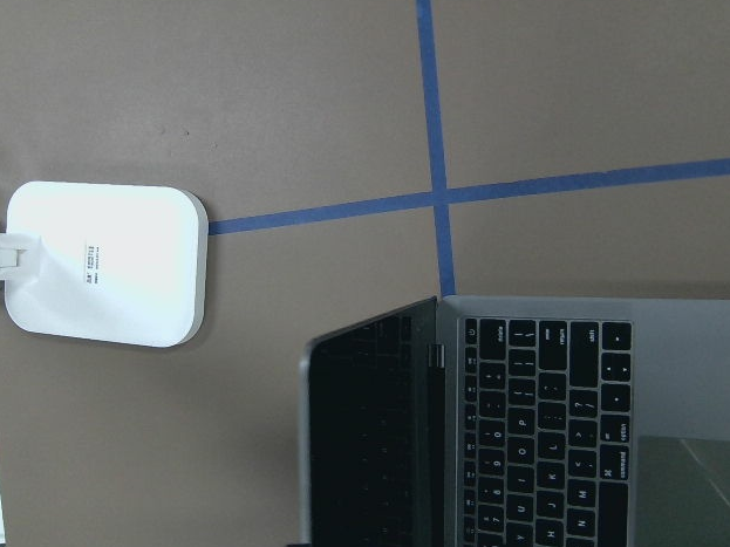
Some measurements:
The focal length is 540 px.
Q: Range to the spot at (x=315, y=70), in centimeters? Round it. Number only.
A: 39
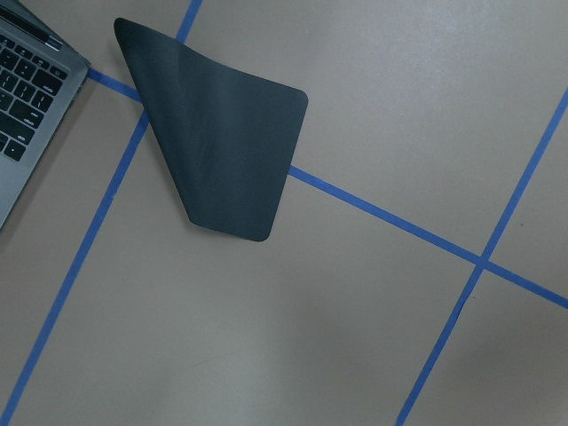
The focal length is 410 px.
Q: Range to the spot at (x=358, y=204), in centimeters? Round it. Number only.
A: 44
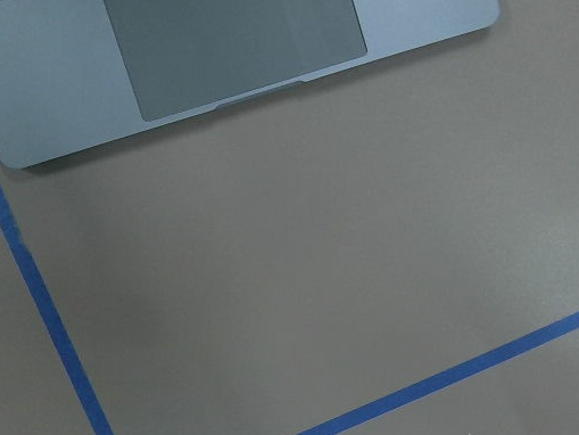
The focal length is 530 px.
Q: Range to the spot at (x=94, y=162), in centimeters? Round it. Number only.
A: 31
